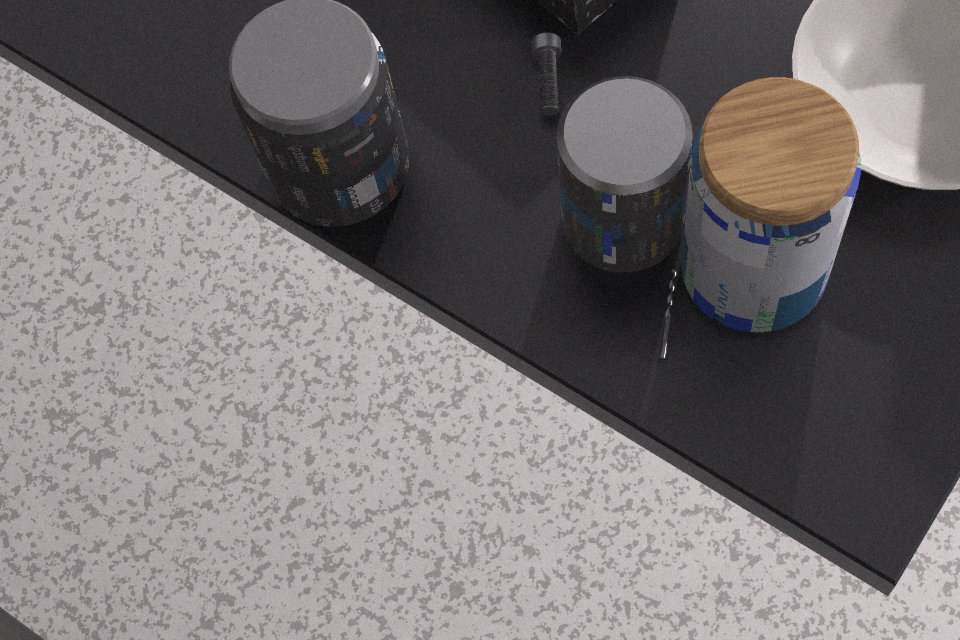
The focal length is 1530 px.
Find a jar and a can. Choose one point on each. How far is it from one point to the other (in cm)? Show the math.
Jar: pixel (768, 202), depth ≈ 76.1 cm
Can: pixel (624, 172), depth ≈ 82.3 cm
Gap in the image plane ≈ 6.9 cm
Depth gap = 82.3 - 76.1 = 6.2 cm
Straight-line distance = √(gap in the image plane² + depth gap²) = √(6.9² + 6.2²) = 9.3 cm
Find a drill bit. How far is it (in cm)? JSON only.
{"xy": [667, 318], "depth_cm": 90.3}
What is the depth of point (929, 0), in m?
0.955
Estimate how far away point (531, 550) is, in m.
1.618
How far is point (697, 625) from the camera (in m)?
1.574
